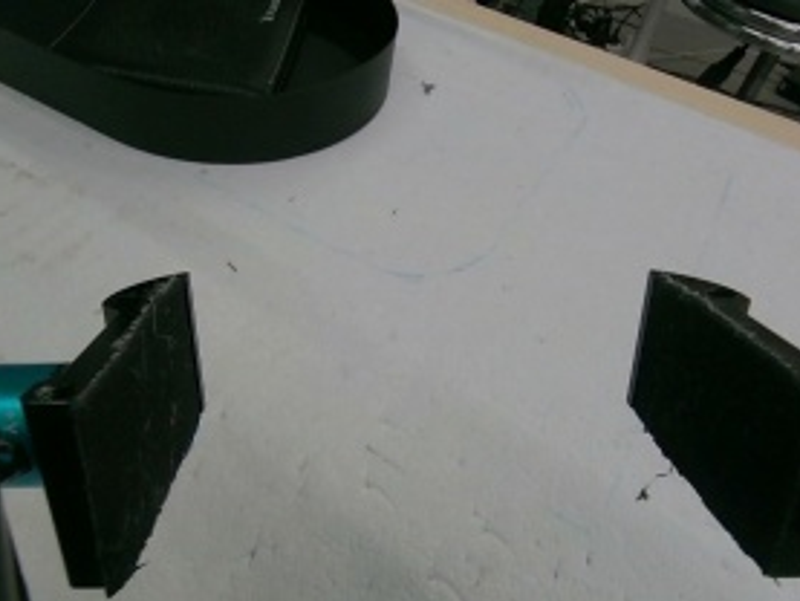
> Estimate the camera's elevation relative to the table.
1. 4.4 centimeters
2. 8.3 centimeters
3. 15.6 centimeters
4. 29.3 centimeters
3.
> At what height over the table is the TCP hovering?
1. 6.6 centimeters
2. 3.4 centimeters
1.
